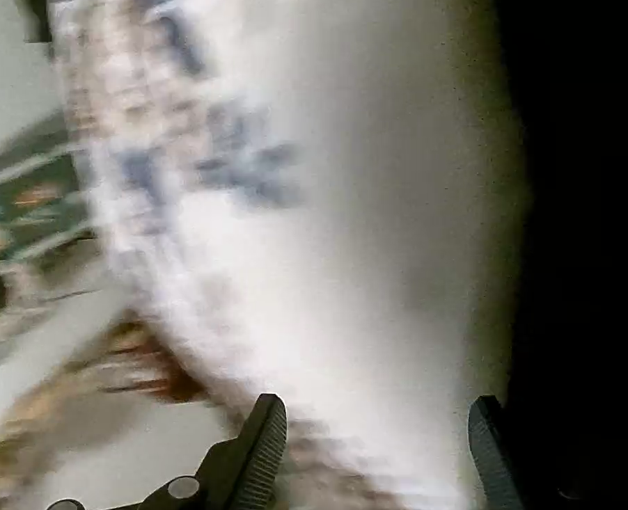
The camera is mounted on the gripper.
### What distance is there between the point at [13, 249] and the point at [489, 479]? [inches] Just the number.
62.5

### Calculate the distance from the point at [477, 426] to the point at [247, 447]. [inches] Just the number.
2.4

### Along the viewing direction, how far away is the point at [489, 479]? [inches] Just the number.
3.5

### What's the depth to the point at [247, 447]? [inches] Just the number.
3.7

### What depth does the camera see the point at [477, 426] at? [inches] Just the number.
4.1

### In terms of distance from the camera, by what margin does the point at [147, 352] exceed the point at [13, 249]? [inches] Just the number.
21.2

